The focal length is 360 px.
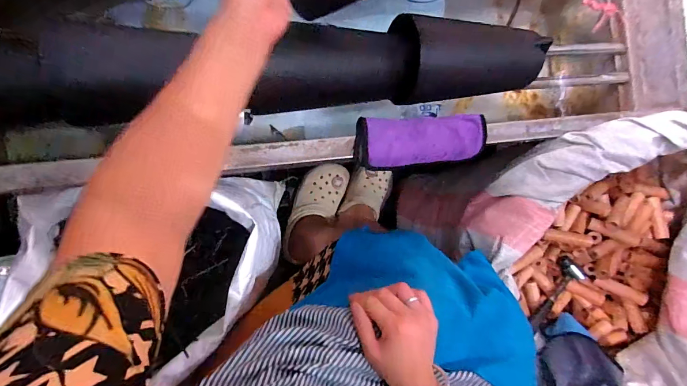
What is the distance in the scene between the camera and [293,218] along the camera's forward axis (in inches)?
33.26

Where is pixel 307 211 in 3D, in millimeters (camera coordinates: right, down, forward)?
(-84, 43, 839)

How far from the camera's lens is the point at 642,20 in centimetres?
67.5

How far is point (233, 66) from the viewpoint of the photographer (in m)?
0.335

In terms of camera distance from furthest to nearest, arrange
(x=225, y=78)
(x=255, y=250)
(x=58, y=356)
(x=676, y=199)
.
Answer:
1. (x=676, y=199)
2. (x=255, y=250)
3. (x=225, y=78)
4. (x=58, y=356)

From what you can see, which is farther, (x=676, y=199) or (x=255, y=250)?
(x=676, y=199)

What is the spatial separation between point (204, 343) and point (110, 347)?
15.08 inches

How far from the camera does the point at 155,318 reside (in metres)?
0.232

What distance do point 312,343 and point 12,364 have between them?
0.303 m

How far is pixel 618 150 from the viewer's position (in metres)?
0.537

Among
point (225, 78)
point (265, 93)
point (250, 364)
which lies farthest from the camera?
point (265, 93)

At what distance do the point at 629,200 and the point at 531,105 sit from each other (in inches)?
12.10

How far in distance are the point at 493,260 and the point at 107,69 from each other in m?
0.835

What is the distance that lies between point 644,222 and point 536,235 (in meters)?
0.254

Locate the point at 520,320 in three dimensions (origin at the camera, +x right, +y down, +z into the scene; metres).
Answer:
(0.249, 0.179, 0.504)

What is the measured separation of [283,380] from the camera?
38.9cm

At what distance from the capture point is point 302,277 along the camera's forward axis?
681 millimetres

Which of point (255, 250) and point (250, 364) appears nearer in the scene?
point (250, 364)

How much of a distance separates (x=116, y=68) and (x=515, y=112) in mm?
912

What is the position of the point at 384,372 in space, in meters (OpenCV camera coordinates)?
(0.046, 0.204, 0.406)

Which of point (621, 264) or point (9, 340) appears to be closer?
point (9, 340)

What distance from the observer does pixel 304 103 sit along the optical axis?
20.04 inches

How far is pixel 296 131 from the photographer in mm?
845
